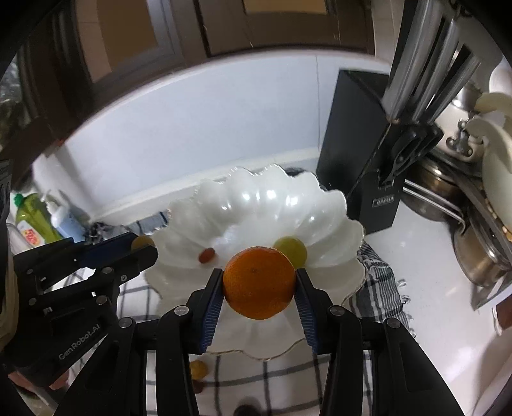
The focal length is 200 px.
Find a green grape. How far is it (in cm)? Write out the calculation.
Location: (293, 248)
Opposite edges: (281, 238), (305, 262)
Apparent size = sqrt((305 - 281)^2 + (262 - 238)^2) = 34 px
Actual size ≈ 4.4 cm
Depth = focal length * actual size / apparent size = 200 * 4.4 / 34 = 25.9 cm
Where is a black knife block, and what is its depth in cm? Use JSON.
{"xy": [361, 150], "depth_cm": 19.3}
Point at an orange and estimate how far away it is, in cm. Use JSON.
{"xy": [258, 283], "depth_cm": 9.8}
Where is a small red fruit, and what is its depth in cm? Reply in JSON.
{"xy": [207, 255], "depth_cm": 28.4}
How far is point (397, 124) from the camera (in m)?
0.132
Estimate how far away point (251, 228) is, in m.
0.320
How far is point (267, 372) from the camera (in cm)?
18.3
